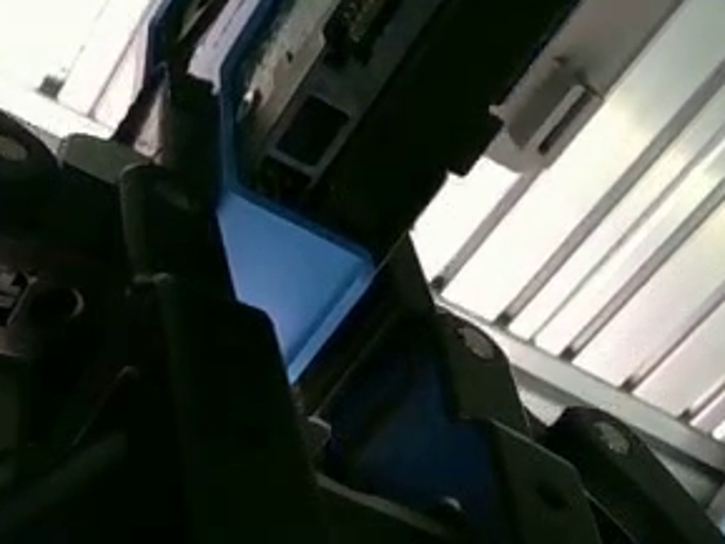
From the camera, how far is pixel column 575, row 535 in cm? Reply in plain English. -> Maybe 9.5 centimetres.
How far is it from pixel column 575, row 535 over to pixel column 66, row 477 in cm? Reply in plain English. -> It comes to 4.7 centimetres.
Camera-to-pixel column 66, row 477 range in cm? Reply in plain English. -> 7.7 centimetres or so.
Range to pixel column 292, row 171 in cm? Reply in plain English. -> Roughly 12.2 centimetres.
For this image, is pixel column 502, row 485 less than 18 centimetres away from the camera? Reply YES or NO. -> YES
how far pixel column 502, row 485 from pixel column 292, row 171
Measure in cm. Reply in plain English. -> Straight line: 4.6 centimetres.
